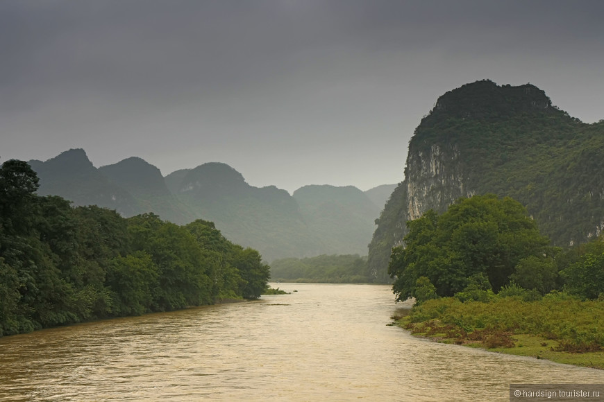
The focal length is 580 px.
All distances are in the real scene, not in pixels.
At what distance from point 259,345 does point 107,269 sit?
36643 millimetres

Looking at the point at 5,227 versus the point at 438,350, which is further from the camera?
the point at 5,227

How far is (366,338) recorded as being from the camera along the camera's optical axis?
161 feet

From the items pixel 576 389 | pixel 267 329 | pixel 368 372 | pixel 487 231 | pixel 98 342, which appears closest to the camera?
pixel 576 389

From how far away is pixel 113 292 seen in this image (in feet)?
242

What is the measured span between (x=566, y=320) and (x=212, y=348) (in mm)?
25613

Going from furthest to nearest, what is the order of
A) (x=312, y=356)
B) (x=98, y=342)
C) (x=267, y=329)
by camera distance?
1. (x=267, y=329)
2. (x=98, y=342)
3. (x=312, y=356)

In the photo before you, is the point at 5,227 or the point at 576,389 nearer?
the point at 576,389

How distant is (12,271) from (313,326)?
1174 inches

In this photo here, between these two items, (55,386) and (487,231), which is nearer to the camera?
(55,386)

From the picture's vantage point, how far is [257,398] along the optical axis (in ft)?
79.5

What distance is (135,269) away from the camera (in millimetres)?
77250

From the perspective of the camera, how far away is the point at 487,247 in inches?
2958

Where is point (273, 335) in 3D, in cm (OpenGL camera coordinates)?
(-259, -1207, -5250)

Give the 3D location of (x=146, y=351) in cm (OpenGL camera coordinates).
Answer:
(-1064, -1031, -3991)

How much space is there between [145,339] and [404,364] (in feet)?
78.1

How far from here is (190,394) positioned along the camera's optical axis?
25.2 metres

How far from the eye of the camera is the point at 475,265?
76.9 metres

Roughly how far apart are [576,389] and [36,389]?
77.2ft

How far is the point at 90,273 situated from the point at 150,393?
148 feet

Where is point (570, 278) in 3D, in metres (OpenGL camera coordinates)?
(30.22, -8.72, -65.81)

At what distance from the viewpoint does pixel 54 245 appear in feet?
200

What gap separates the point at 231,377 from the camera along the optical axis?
29531 millimetres
